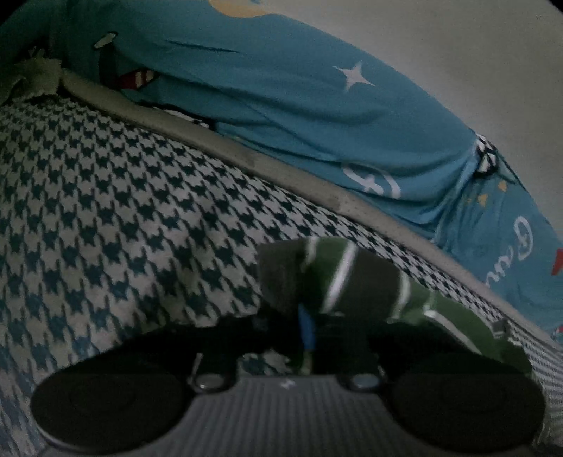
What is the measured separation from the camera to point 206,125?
0.878ft

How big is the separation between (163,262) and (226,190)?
0.319 ft

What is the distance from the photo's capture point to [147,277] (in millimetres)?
143

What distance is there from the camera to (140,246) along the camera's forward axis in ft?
0.522

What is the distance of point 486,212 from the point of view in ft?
0.943

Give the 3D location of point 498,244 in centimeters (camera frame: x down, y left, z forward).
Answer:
(0.4, -31.7, 30.3)

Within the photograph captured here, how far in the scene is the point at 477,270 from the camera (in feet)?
1.066

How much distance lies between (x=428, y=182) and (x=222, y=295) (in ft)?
0.854

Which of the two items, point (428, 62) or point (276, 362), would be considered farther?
point (428, 62)

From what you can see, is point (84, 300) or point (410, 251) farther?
point (410, 251)

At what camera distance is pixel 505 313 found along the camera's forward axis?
0.321m

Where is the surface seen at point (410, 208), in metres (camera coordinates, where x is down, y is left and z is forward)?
(-0.041, -0.150, 0.297)

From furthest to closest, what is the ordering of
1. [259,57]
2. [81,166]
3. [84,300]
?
1. [259,57]
2. [81,166]
3. [84,300]

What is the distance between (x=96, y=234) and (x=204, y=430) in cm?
16.3

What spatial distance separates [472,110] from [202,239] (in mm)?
412

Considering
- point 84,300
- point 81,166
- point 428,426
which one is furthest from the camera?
point 81,166

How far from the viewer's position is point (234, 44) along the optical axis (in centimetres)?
23.4

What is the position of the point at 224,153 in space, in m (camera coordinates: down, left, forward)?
(-0.093, 0.066, 0.259)

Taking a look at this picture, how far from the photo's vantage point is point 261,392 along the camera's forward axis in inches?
2.20

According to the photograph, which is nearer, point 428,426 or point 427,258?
point 428,426

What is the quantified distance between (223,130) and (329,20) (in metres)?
0.219

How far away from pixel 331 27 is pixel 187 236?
1.088ft

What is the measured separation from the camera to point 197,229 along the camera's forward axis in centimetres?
18.3
